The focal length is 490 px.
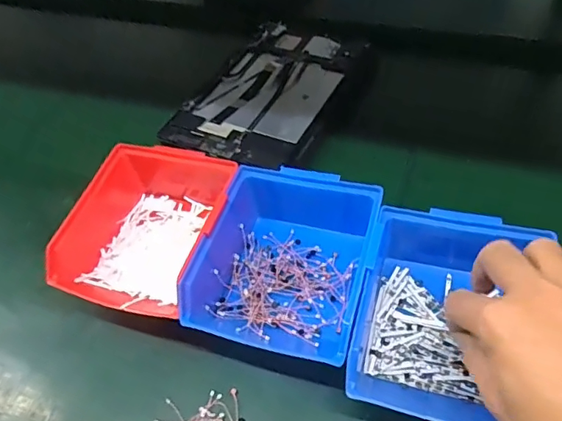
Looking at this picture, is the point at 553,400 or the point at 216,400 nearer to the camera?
the point at 553,400

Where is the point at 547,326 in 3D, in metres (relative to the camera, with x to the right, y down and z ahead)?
(0.127, 0.055, 0.231)

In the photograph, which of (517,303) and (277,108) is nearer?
(517,303)

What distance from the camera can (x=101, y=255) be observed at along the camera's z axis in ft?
1.400

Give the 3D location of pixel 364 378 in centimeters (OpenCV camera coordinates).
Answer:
(5.9, 11.9, 34.5)

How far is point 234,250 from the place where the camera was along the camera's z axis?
41.1cm

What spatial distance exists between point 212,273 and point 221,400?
0.299ft

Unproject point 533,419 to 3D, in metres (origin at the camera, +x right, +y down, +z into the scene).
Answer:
(0.119, 0.099, 0.230)

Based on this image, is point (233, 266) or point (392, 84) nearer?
point (233, 266)

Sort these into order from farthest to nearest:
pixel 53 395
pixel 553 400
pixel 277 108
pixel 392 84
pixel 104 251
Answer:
pixel 392 84 > pixel 277 108 > pixel 104 251 > pixel 53 395 > pixel 553 400

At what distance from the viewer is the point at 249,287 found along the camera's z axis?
39.7 cm

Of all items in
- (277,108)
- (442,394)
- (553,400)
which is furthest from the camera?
(277,108)

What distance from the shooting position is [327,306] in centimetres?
38.2

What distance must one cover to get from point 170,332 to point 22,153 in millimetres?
333

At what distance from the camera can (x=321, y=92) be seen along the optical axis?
1.744 ft

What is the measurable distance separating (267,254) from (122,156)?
153 millimetres

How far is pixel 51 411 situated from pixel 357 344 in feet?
0.748

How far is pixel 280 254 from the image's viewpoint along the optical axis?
1.349 ft

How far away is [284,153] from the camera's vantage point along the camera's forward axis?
0.468m

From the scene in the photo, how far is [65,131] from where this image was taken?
2.040 ft

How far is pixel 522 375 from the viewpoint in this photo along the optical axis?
22.9cm

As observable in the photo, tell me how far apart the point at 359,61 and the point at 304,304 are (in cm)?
32.2

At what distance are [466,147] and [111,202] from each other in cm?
98.3
